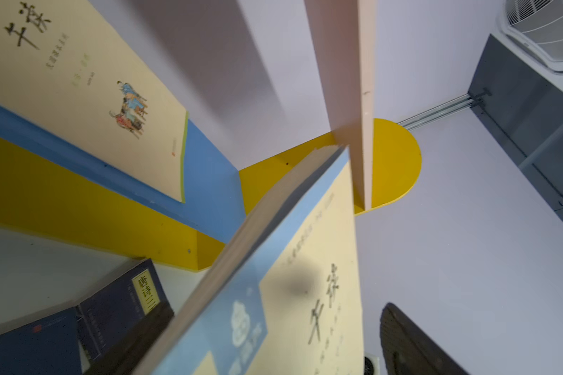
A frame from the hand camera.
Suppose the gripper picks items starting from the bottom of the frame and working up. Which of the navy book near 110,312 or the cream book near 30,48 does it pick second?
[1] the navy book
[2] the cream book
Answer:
[2] the cream book
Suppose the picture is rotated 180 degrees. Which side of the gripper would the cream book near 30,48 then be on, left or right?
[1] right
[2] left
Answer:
[1] right
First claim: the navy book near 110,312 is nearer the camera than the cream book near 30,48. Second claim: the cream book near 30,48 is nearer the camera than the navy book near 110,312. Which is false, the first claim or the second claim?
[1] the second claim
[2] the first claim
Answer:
[2] the first claim
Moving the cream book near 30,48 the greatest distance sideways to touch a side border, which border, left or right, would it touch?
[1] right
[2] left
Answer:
[1] right
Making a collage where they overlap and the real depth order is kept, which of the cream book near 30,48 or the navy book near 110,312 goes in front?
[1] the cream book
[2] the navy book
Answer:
[1] the cream book
